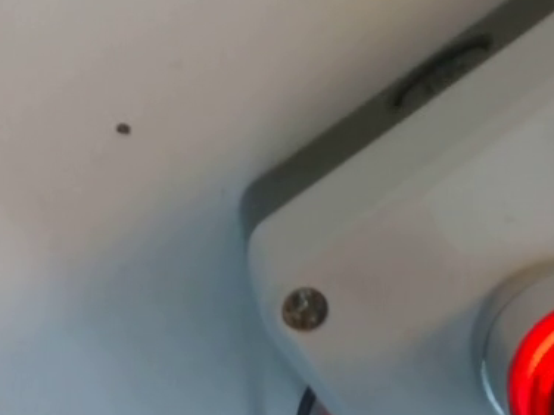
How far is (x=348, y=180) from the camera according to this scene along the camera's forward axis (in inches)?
5.65

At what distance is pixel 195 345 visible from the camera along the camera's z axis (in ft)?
0.689

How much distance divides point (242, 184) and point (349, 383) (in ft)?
0.240

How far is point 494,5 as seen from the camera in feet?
0.651

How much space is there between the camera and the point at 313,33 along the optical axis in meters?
0.196

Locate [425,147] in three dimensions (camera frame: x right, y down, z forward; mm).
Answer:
(23, -9, 138)

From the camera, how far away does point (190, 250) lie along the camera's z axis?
20.5 cm

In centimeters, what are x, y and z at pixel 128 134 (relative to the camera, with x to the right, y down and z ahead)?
(-3.3, -1.6, 19.8)

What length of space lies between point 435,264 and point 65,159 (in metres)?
0.095

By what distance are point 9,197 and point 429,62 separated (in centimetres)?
9.8

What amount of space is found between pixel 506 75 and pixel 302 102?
67 millimetres

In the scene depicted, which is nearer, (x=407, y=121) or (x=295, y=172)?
(x=407, y=121)

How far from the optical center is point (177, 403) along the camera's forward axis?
0.699 feet

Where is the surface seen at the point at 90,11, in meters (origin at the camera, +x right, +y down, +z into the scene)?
(-0.040, -0.042, 0.191)

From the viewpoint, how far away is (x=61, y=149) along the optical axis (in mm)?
197

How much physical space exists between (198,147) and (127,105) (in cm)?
1.8

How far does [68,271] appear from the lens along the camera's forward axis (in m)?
0.203

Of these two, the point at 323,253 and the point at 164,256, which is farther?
the point at 164,256

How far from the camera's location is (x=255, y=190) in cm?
20.3

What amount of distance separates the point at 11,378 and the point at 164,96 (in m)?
0.074

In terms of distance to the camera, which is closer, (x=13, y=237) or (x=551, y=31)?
(x=551, y=31)
